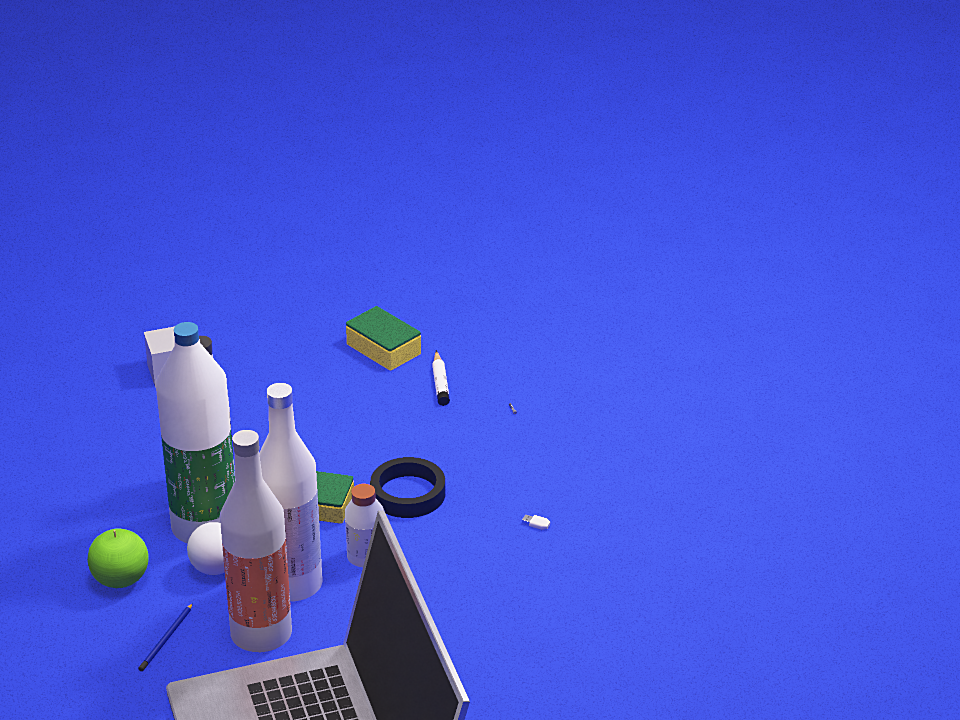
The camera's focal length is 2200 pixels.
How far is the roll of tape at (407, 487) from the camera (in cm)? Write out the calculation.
Real size ≈ 9.4 cm
Endpoints: (374, 487), (445, 487)
Size in the image = 445 - 374 = 71 px
Distance = focal length · real size / size in the image = 2200 · 9.4 / 71 = 291.3 cm
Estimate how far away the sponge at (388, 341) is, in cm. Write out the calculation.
Real size ≈ 10.8 cm
Endpoints: (352, 319), (414, 356)
Size in the image = √((414 - 352)² + (356 - 319)²) = 72 px
Distance = focal length · real size / size in the image = 2200 · 10.8 / 72 = 330.0 cm
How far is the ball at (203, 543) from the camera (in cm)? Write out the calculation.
Real size ≈ 6.0 cm
Endpoints: (202, 525), (207, 573)
Size in the image = √((207 - 202)² + (573 - 525)²) = 48 px
Distance = focal length · real size / size in the image = 2200 · 6.0 / 48 = 275.0 cm
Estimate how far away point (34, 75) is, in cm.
389.1
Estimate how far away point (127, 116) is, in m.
3.770
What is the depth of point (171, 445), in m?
2.762
